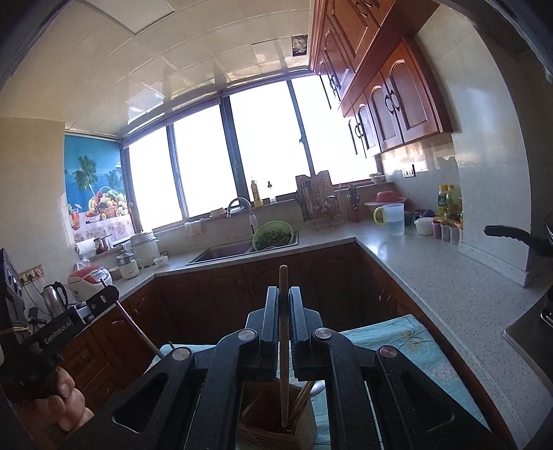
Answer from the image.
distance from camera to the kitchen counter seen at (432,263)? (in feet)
2.0
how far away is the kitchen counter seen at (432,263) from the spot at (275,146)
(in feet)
5.3
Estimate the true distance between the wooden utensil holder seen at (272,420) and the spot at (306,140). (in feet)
6.4
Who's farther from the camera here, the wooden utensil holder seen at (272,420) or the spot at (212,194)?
spot at (212,194)
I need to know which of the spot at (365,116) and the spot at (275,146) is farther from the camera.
spot at (275,146)
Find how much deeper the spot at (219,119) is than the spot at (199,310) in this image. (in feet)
1.3
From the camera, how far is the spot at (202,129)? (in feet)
5.9
